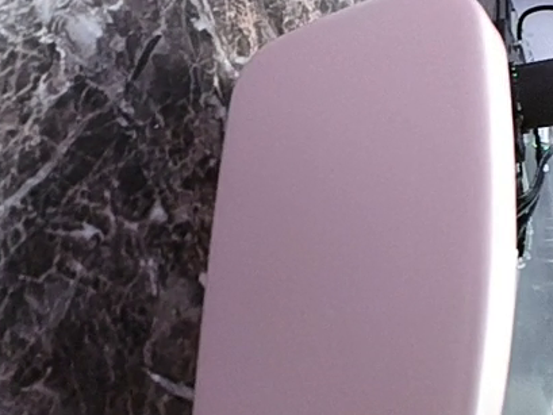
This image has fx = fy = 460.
Query: Distance of the spot at pixel (118, 248) from the lens?
Result: Around 11.0 centimetres
Query: Quick one: depth of the spot at pixel (176, 135)?
Result: Around 12.6 centimetres
Query: I'm trying to tell which is farther from the camera, the spot at pixel (218, 42) or the spot at pixel (465, 375).
Result: The spot at pixel (218, 42)
